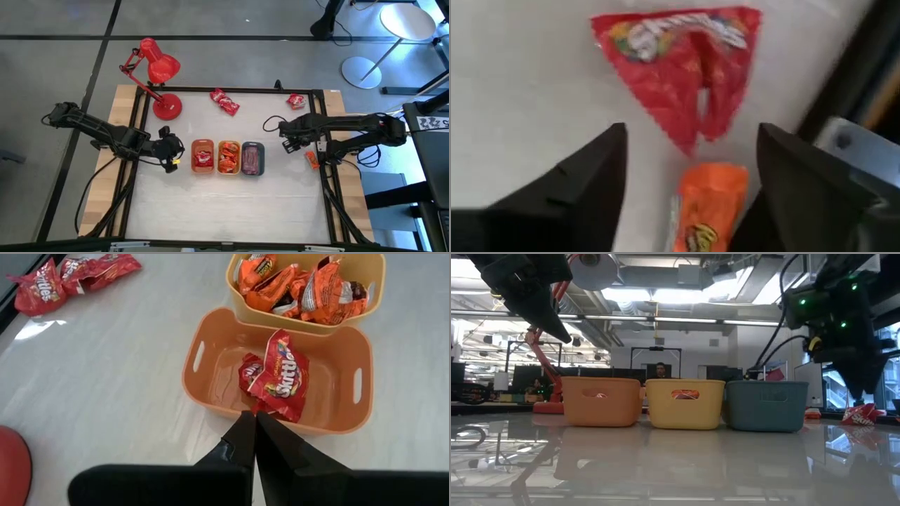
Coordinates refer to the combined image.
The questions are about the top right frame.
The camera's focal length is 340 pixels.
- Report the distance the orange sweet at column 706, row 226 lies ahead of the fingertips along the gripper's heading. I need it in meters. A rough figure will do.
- 0.04 m
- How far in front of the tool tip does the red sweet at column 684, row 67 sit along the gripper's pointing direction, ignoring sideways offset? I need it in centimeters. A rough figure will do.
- 4 cm
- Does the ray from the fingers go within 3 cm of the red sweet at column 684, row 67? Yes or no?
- yes
